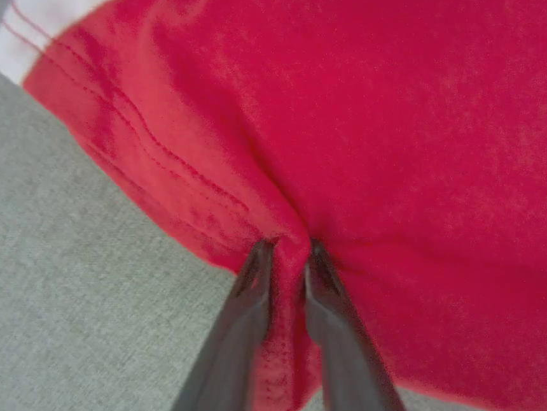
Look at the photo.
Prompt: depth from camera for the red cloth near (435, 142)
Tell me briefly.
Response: About 10.5 centimeters.

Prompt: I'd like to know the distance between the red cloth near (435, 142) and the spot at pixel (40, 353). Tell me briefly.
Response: Roughly 18.1 centimeters in a straight line.

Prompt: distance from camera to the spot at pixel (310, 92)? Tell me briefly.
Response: About 11.2 centimeters.

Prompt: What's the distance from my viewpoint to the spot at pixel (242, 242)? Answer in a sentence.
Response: The camera is 11.2 centimeters from the spot at pixel (242, 242).

